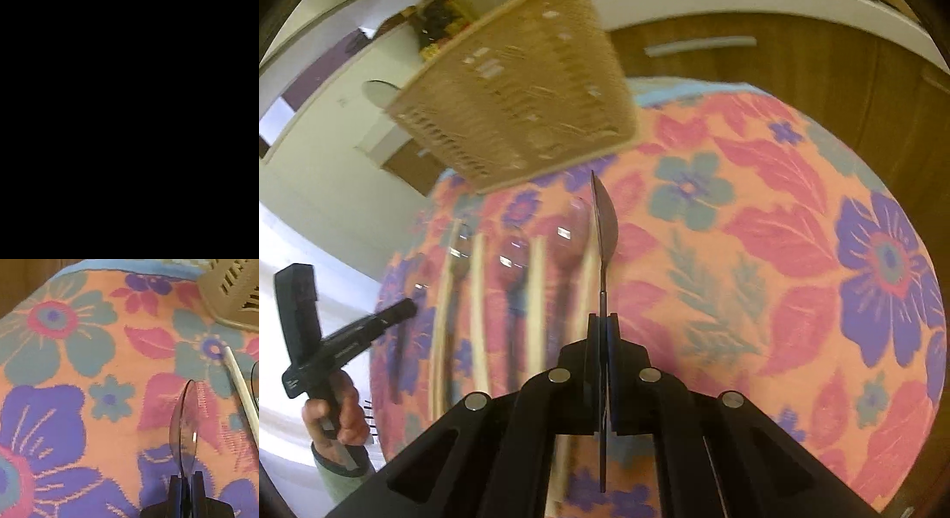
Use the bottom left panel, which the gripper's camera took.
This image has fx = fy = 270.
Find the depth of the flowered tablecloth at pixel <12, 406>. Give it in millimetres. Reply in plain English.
The distance between the lens and the flowered tablecloth at pixel <12, 406> is 138 mm.
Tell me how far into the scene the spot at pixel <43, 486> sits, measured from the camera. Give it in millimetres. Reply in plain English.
From the viewpoint of this photo, the spot at pixel <43, 486> is 119 mm away.
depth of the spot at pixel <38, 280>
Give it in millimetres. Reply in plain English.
The image puts the spot at pixel <38, 280> at a depth of 365 mm.
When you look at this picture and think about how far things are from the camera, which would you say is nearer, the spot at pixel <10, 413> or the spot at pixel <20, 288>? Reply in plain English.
The nearer to the camera, of the spot at pixel <10, 413> and the spot at pixel <20, 288>, is the spot at pixel <10, 413>.
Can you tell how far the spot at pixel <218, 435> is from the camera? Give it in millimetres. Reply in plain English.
Looking through the camera, the spot at pixel <218, 435> is about 148 mm away.
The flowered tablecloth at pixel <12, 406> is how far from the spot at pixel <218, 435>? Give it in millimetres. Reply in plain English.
distance from the spot at pixel <218, 435> to the flowered tablecloth at pixel <12, 406> is roughly 118 mm
